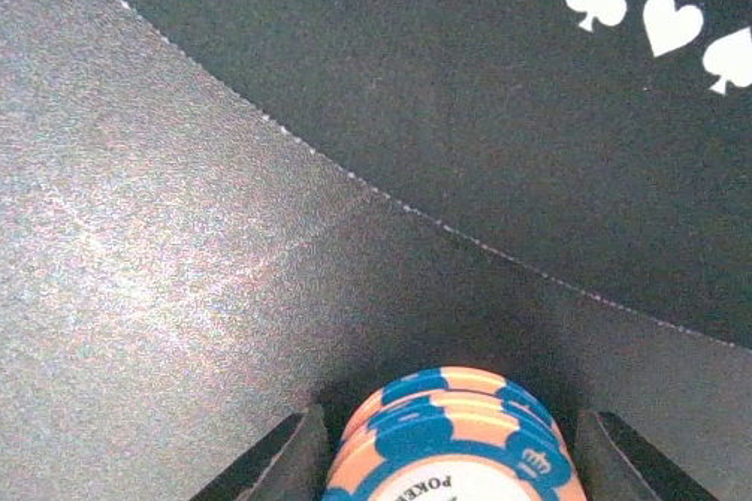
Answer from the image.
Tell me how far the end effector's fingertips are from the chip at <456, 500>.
roughly 16 mm

